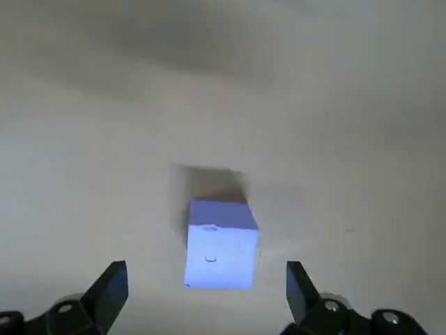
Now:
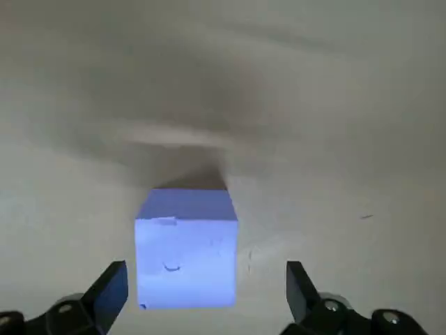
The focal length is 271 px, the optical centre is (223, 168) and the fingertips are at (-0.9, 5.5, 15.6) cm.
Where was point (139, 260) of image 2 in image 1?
[189, 253]
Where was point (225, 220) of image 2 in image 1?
[249, 229]
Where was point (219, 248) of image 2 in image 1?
[243, 248]
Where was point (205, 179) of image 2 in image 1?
[230, 193]
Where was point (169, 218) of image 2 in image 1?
[212, 226]
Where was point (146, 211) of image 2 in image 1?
[194, 219]
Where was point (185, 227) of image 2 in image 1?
[221, 232]
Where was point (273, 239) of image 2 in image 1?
[281, 243]
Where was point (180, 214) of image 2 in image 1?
[218, 222]
